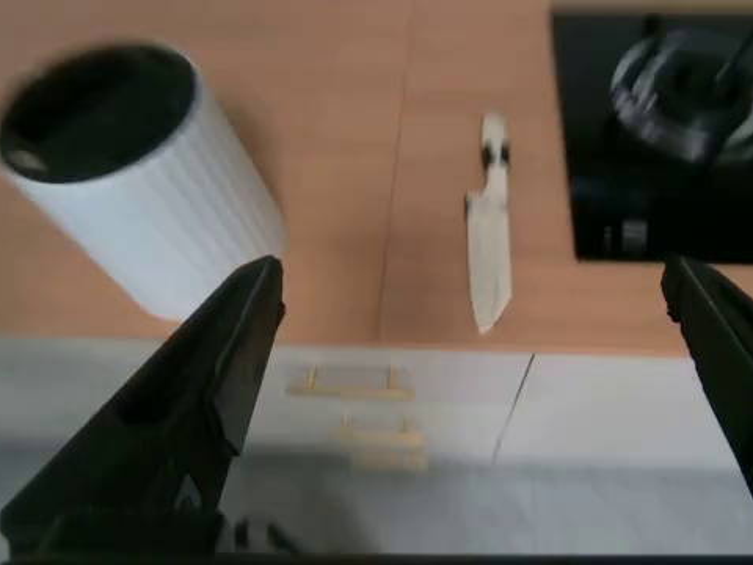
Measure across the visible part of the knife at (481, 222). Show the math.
Physical span ≈ 3.9 cm
Edge pixels: (468, 223), (507, 222)
Span in pixels = √((507 - 468)² + (223 - 222)²) = 39 px
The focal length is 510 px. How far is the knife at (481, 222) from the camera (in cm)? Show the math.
Distance = focal length × physical span / span in pixels = 510 × 3.9 / 39 = 51.0 cm
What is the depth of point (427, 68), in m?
0.63
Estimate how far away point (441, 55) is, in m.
0.64
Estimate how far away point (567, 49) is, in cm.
63.3
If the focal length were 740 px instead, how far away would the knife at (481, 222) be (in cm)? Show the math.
Distance = focal length × physical span / span in pixels = 740 × 3.9 / 39 = 74.0 cm
